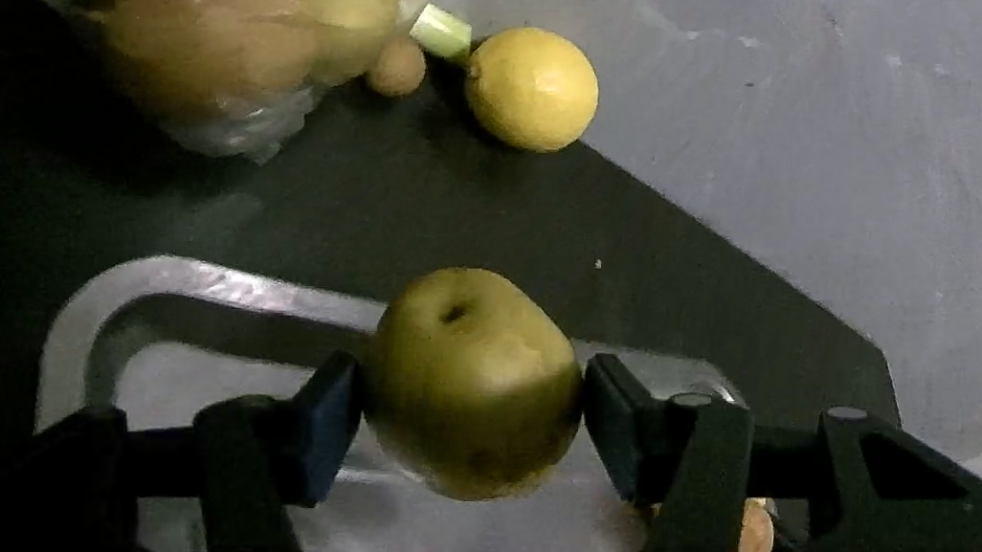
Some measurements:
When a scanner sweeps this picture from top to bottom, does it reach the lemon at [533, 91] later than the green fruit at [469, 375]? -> no
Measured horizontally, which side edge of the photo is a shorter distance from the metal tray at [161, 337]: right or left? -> left
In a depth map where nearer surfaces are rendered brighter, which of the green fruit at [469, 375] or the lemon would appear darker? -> the lemon
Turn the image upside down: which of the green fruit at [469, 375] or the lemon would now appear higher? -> the green fruit
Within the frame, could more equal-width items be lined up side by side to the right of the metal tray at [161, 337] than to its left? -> yes
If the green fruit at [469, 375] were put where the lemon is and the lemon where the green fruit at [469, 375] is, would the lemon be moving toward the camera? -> yes
